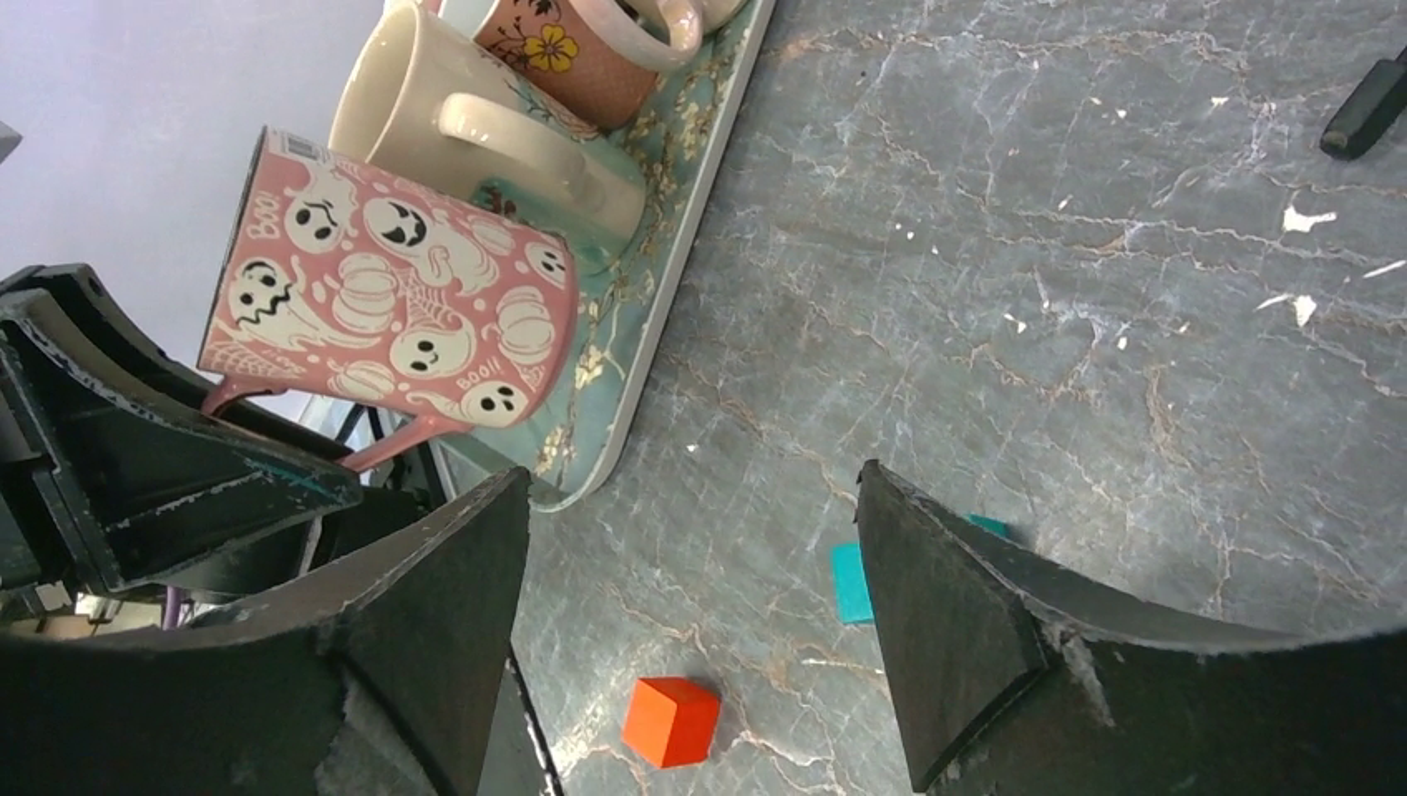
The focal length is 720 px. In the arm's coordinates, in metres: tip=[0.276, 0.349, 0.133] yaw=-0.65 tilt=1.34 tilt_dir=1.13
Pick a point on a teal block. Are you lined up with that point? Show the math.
Teal block: at (851, 606)
Going straight down, the gripper lands at: (948, 553)
Gap right in the picture ~ -0.024 m
Gap up in the picture ~ -0.017 m
Picture right, in the arm's axes = (cos(yaw), sin(yaw)) = (cos(-0.65), sin(-0.65)) = (0.796, -0.605)
Picture up, in the arm's axes = (-sin(yaw), cos(yaw)) = (0.605, 0.796)
Move = gap right * picture right + gap up * picture up = -0.024 * (0.796, -0.605) + (-0.017) * (0.605, 0.796) = (-0.029, 0.001) m
Goal = tip + move = (0.276, 0.349) + (-0.029, 0.001) = (0.247, 0.350) m
Distance to move = sqrt((-0.029)**2 + 0.001**2) = 0.029 m
Lined up (within 0.02 m)? 0.029 >= 0.02, so no
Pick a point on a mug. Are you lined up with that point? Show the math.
Mug: at (397, 297)
Going straight down, the gripper lands at: (948, 553)
Gap right in the picture ~ -0.116 m
Gap up in the picture ~ 0.079 m
Picture right, in the arm's axes = (cos(yaw), sin(yaw)) = (cos(-0.65), sin(-0.65)) = (0.796, -0.605)
Picture up, in the arm's axes = (-sin(yaw), cos(yaw)) = (0.605, 0.796)
Move = gap right * picture right + gap up * picture up = -0.116 * (0.796, -0.605) + 0.079 * (0.605, 0.796) = (-0.045, 0.133) m
Goal = tip + move = (0.276, 0.349) + (-0.045, 0.133) = (0.231, 0.482) m
Distance to move = sqrt((-0.045)**2 + 0.133**2) = 0.140 m
Lined up (within 0.02 m)? 0.140 >= 0.02, so no
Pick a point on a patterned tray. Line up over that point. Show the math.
Patterned tray: at (569, 443)
Going straight down, the gripper lands at: (948, 553)
Gap right in the picture ~ -0.204 m
Gap up in the picture ~ 0.082 m
Picture right, in the arm's axes = (cos(yaw), sin(yaw)) = (cos(-0.65), sin(-0.65)) = (0.796, -0.605)
Picture up, in the arm's axes = (-sin(yaw), cos(yaw)) = (0.605, 0.796)
Move = gap right * picture right + gap up * picture up = -0.204 * (0.796, -0.605) + 0.082 * (0.605, 0.796) = (-0.113, 0.189) m
Goal = tip + move = (0.276, 0.349) + (-0.113, 0.189) = (0.163, 0.538) m
Distance to move = sqrt((-0.113)**2 + 0.189**2) = 0.220 m
Already lined up (within 0.02 m)? 0.220 >= 0.02, so no
